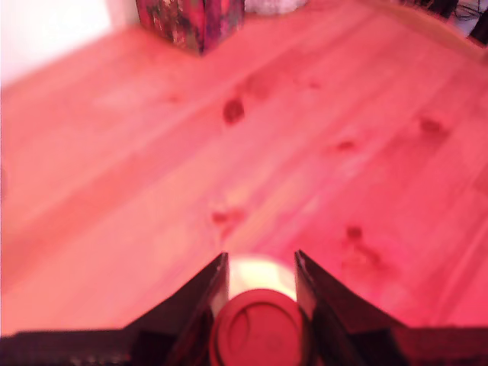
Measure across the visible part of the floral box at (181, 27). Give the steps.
True span ≈ 13.5 cm
Edge pixels: (144, 27), (239, 27)
Span in pixels = 239 - 144 = 95 px
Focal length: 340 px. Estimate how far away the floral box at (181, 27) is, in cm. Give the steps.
Depth = focal length · true span / span in pixels = 340 · 13.5 / 95 = 48.3 cm
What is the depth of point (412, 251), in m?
0.325
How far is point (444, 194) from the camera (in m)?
0.360
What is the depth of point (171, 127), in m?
0.399
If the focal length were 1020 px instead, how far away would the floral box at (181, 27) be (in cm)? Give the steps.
Depth = focal length · true span / span in pixels = 1020 · 13.5 / 95 = 144.9 cm
